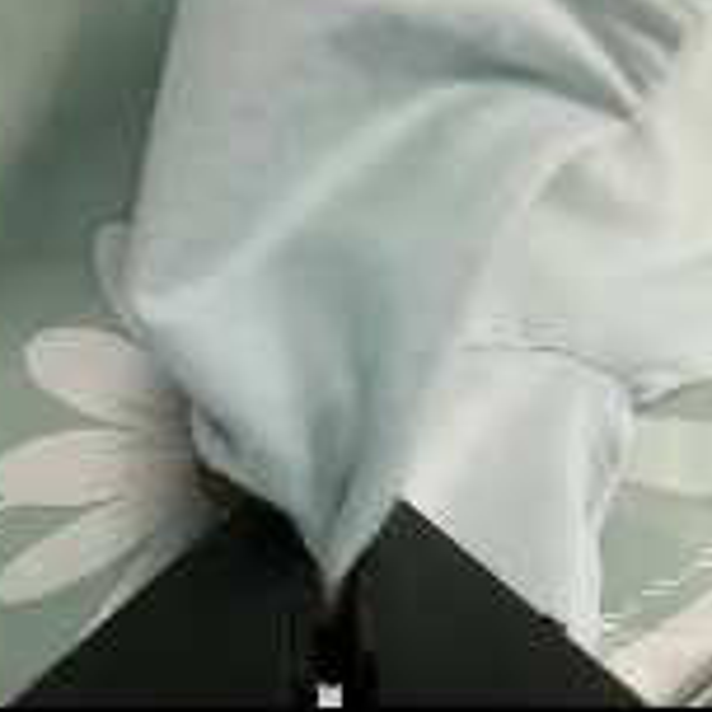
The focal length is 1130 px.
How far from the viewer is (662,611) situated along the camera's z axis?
1.336 feet

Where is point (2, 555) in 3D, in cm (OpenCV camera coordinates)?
(-6.0, 3.4, 19.2)

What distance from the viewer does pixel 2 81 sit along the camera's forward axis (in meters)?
0.16

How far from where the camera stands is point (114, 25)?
17.0 centimetres

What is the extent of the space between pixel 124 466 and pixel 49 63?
74 mm

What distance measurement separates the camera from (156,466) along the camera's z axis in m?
0.21

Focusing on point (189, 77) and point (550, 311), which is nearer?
point (189, 77)

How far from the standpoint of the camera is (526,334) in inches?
10.65

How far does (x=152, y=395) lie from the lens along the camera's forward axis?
202 mm

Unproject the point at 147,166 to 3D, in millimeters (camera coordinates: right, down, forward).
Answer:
(-34, -31, 180)

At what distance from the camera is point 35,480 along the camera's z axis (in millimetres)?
191

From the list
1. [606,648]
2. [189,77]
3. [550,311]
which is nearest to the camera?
[189,77]

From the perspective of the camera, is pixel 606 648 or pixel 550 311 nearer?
pixel 550 311

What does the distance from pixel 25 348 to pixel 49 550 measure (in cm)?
4.0

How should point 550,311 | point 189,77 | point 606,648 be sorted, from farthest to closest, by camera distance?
1. point 606,648
2. point 550,311
3. point 189,77

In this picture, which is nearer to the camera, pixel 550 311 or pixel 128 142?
pixel 128 142

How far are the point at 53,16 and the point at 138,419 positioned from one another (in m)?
0.07

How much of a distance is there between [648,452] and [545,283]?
10.6cm

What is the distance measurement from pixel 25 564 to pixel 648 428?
208 millimetres

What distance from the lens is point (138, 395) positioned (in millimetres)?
200

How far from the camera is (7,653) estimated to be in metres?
0.20

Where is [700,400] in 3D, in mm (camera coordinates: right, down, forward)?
(110, 14, 360)

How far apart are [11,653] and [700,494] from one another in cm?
26.3
